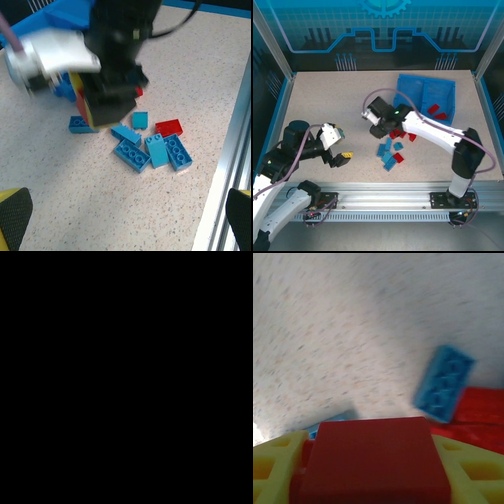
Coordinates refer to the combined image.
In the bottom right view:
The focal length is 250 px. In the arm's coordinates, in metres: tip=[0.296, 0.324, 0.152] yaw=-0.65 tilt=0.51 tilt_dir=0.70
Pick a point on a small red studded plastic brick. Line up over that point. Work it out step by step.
Small red studded plastic brick: at (374, 459)
Where the gripper would land: (369, 446)
Gap right in the picture: about -0.002 m
Gap up in the picture: about 0.004 m
Picture right, in the arm's axes = (cos(yaw), sin(yaw)) = (cos(-0.65), sin(-0.65)) = (0.796, -0.605)
Picture up, in the arm's axes = (-sin(yaw), cos(yaw)) = (0.605, 0.796)
Move = gap right * picture right + gap up * picture up = -0.002 * (0.796, -0.605) + 0.004 * (0.605, 0.796) = (0.001, 0.004) m
Goal = tip + move = (0.296, 0.324) + (0.001, 0.004) = (0.297, 0.328) m
Distance to move = sqrt(0.001^2 + 0.004^2) = 0.004 m
Lined up before the move (within 0.02 m)? 0.004 < 0.02, so yes
